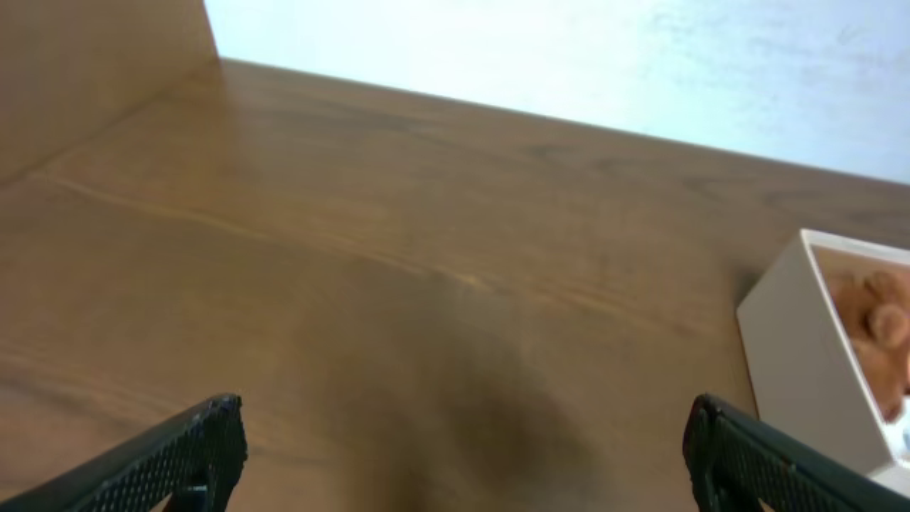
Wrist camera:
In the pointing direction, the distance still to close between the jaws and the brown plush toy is 20.4 cm.
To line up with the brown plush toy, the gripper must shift right.
